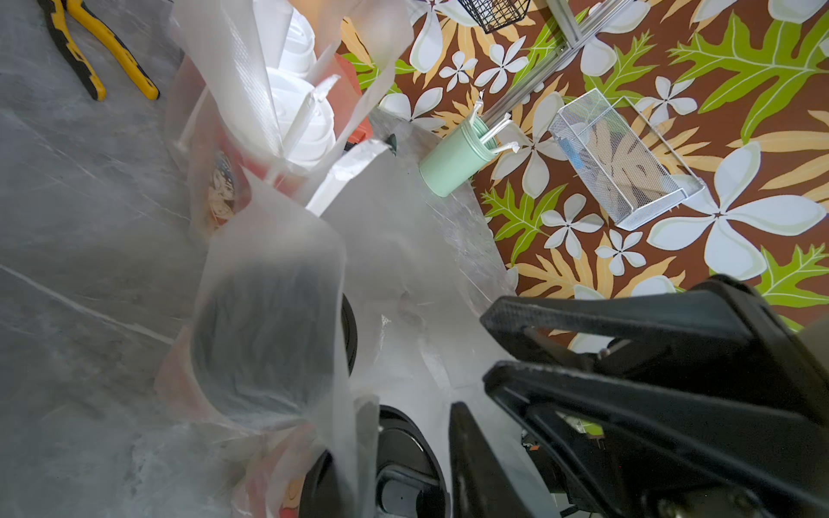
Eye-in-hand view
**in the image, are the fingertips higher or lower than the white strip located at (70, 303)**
Lower.

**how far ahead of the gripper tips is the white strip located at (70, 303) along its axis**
Around 12.8 cm.

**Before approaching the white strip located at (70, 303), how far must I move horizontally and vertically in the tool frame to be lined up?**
Left by 27.2 cm and down by 4.7 cm.

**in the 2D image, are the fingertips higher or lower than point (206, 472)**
Higher.

